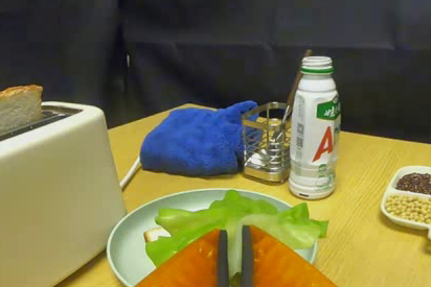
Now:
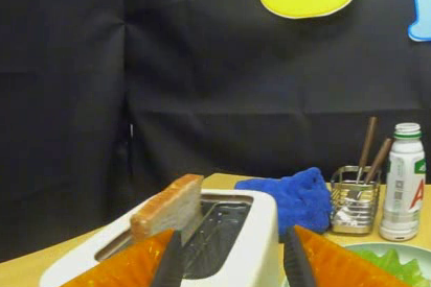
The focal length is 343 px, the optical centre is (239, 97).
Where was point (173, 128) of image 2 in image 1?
[158, 58]
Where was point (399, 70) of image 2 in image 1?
[374, 5]
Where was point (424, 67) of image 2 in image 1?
[402, 3]
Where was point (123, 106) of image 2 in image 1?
[117, 37]
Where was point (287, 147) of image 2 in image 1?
[257, 81]
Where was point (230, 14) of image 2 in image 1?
out of view
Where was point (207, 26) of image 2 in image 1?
out of view
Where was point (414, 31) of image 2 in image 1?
out of view
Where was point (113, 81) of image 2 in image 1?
[108, 16]
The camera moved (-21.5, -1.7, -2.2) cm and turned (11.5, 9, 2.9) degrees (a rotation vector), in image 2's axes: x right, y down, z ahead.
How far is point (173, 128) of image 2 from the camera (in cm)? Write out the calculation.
In image 1: (158, 58)
Lens distortion: too large to triangulate
Estimated depth ≈ 103.6 cm
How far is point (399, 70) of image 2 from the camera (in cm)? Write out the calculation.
In image 1: (374, 5)
Lens distortion: too large to triangulate
Estimated depth ≈ 75.1 cm
